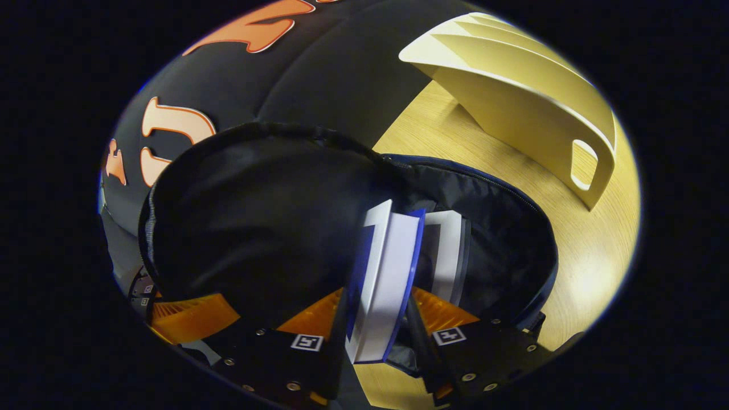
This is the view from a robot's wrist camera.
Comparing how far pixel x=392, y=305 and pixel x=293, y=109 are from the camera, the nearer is pixel x=392, y=305.
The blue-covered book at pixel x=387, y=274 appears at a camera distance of 109 millimeters.
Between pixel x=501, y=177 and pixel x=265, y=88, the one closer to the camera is pixel x=501, y=177.
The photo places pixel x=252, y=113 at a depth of 258 millimeters.
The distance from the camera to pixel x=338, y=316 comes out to 91 millimeters.
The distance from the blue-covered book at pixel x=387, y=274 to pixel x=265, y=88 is 385 millimeters.
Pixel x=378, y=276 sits 107 millimeters from the camera.
